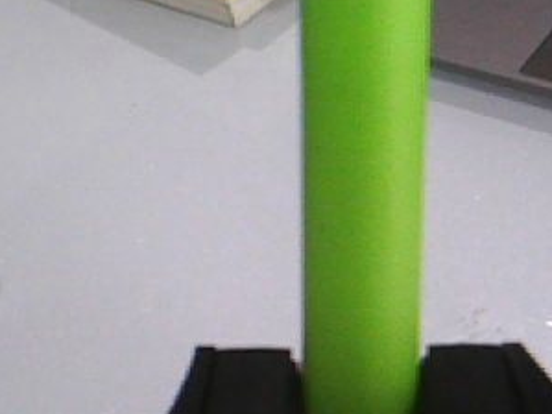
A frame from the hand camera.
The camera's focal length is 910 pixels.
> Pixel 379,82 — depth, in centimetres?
9.2 cm
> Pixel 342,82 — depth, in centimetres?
9.3 cm
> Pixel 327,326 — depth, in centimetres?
10.2 cm
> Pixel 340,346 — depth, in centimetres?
10.2 cm
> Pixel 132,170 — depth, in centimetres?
37.6 cm
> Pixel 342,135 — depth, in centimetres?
9.5 cm
